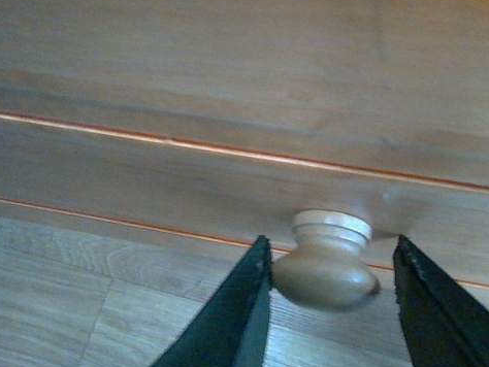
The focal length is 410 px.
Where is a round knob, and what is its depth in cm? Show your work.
Location: (325, 265)
Opposite edges: (326, 209), (326, 310)
Size in the image = 310 - 209 = 101 px
Real size ~ 2.1 cm
Depth = focal length * real size / size in the image = 410 * 2.1 / 101 = 8.5 cm
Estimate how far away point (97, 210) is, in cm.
12.7
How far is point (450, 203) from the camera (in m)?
0.081
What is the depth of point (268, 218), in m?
0.102
